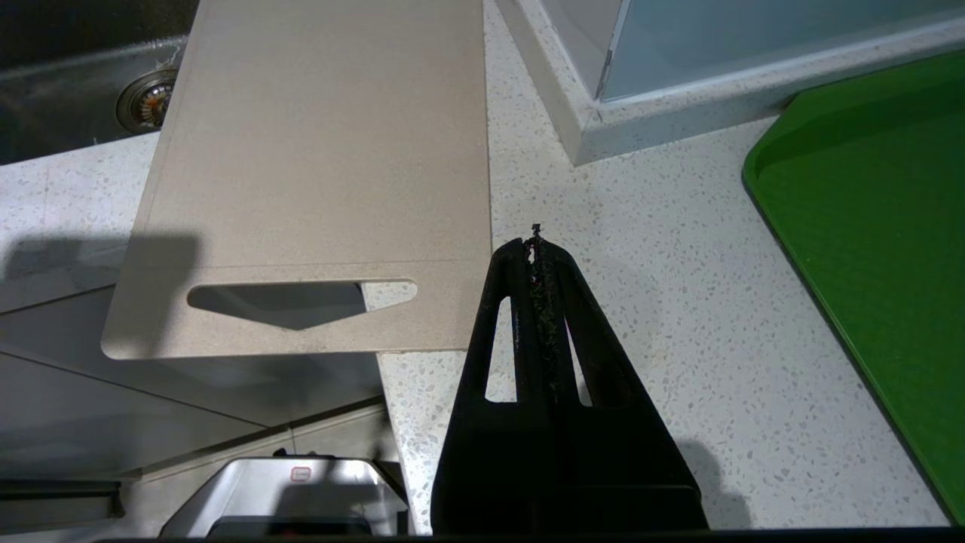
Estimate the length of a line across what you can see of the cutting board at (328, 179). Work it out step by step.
Actual size ≈ 25.1 cm
Endpoints: (147, 179), (488, 179)
Size in the image = 488 − 147 = 341 px
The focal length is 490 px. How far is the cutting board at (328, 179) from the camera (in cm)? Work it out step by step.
Depth = focal length × actual size / size in the image = 490 × 25.1 / 341 = 36.1 cm
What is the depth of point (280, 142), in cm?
36.8
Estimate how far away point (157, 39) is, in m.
0.703
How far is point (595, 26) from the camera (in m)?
0.300
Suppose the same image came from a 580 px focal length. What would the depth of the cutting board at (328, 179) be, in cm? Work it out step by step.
Depth = focal length × actual size / size in the image = 580 × 25.1 / 341 = 42.7 cm
